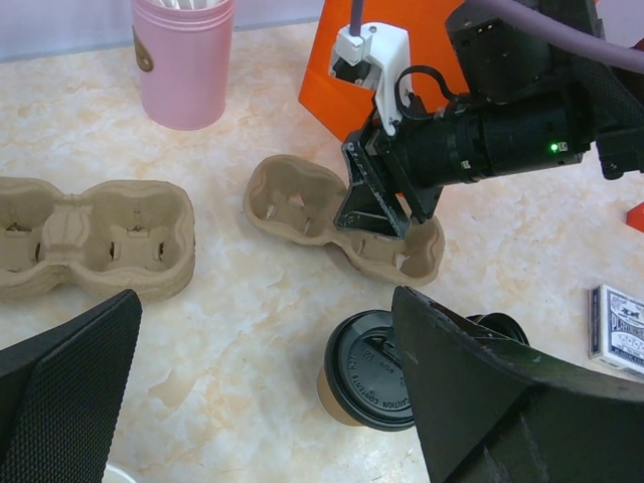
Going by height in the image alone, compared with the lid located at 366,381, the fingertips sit higher.
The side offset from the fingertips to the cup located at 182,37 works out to 3.3 inches to the left.
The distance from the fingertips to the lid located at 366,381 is 7.7 inches.
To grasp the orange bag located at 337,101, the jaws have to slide right.
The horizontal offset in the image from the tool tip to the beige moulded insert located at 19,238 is 8.9 inches to the left.
